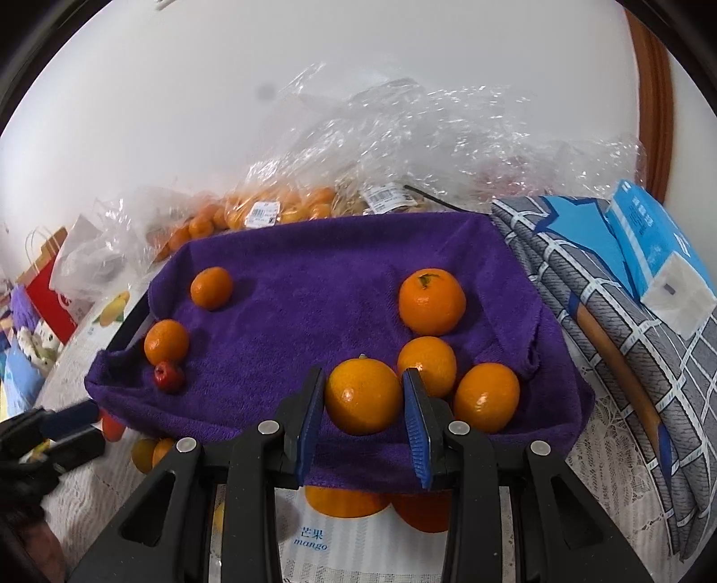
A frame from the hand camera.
The z-distance from the camera to the spot at x=417, y=439 is 3.2 inches.
From the viewpoint, the purple towel located at x=323, y=287 is farther than the orange located at x=362, y=397 by approximately 4.9 inches.
The depth at the spot at x=426, y=371 is 5.0 inches.
Between the small red fruit located at x=169, y=376 and the spot at x=305, y=270, the more distant from the lens is the spot at x=305, y=270.
